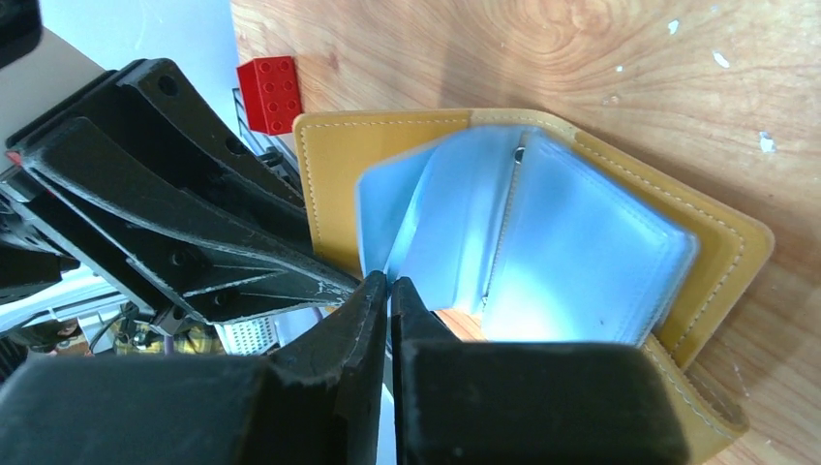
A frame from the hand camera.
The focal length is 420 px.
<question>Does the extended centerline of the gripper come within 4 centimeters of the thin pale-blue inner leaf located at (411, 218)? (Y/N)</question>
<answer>Y</answer>
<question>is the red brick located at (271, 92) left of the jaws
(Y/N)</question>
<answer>Y</answer>
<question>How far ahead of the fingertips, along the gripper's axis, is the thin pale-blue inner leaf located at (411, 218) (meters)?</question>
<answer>0.012 meters</answer>
